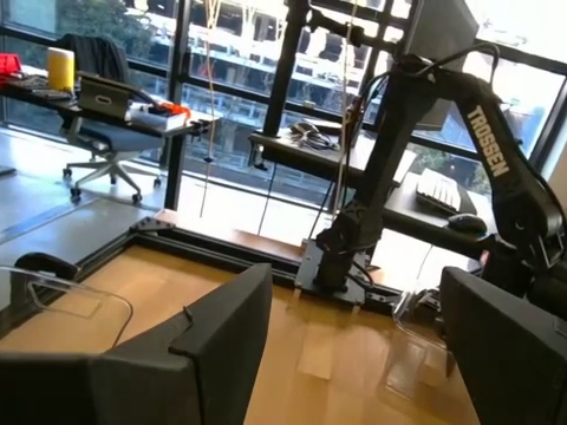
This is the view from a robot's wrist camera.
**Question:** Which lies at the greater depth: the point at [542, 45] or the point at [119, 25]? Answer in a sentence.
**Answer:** Seen from the camera, of the point at [542, 45] and the point at [119, 25] the further one is the point at [119, 25].

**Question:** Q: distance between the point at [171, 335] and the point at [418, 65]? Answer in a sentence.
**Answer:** Between the point at [171, 335] and the point at [418, 65], the distance is 0.54m.

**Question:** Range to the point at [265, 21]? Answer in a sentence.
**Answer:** From where the picture was taken, the point at [265, 21] is about 3.26m away.

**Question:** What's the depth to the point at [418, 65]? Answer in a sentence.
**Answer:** Looking through the camera, the point at [418, 65] is about 0.52m away.

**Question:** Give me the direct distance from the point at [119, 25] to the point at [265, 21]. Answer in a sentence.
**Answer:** The distance of the point at [119, 25] from the point at [265, 21] is about 1.28m.

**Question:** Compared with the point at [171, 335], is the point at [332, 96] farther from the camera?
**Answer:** yep

